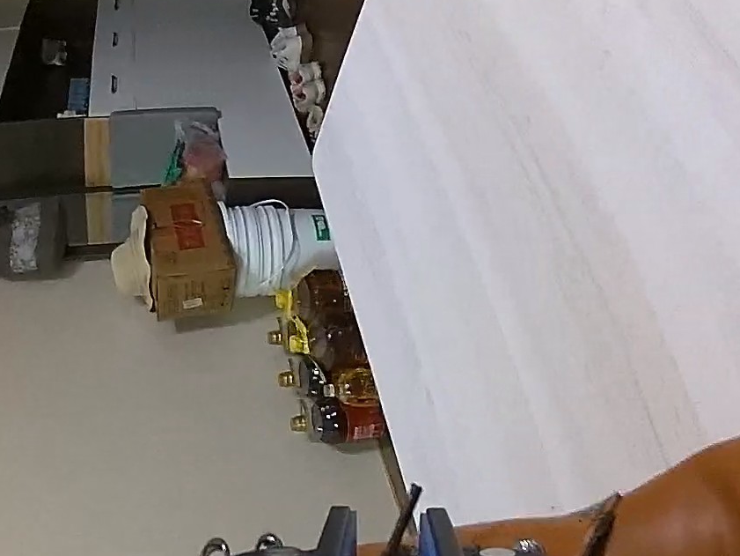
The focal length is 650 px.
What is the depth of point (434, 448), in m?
0.444
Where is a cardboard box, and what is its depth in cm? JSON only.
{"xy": [190, 257], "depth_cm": 201.4}
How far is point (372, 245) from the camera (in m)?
0.503
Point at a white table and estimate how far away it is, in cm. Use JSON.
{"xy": [599, 174], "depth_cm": 27.0}
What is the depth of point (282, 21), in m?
2.672
